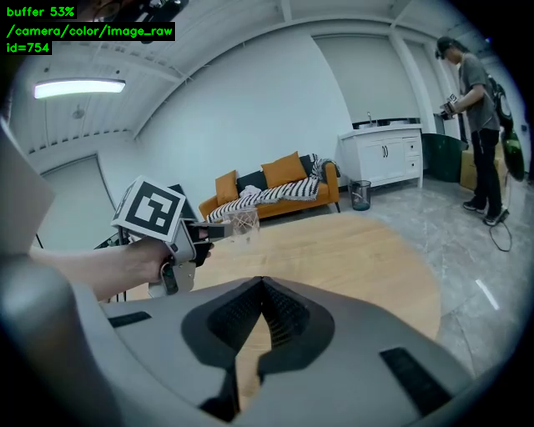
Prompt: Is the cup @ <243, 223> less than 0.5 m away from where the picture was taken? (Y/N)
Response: Y

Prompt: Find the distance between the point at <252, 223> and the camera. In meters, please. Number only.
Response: 0.29

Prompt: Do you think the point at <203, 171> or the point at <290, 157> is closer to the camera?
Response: point at <290, 157>

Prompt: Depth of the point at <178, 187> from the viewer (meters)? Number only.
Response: 2.20

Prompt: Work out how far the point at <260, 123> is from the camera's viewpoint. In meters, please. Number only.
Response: 1.53

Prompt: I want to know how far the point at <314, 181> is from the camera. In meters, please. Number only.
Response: 1.21

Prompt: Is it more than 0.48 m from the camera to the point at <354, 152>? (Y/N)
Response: Y

